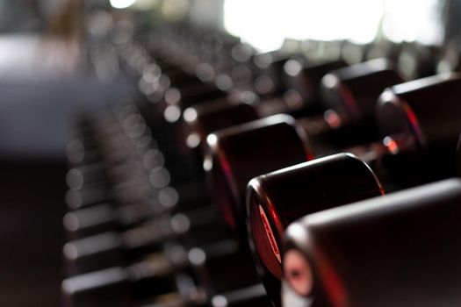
If I'm looking through this camera, how far away is the red label on dumbbell at [270, 234]? Round it. Reply in plain English.
Answer:
110cm from the camera.
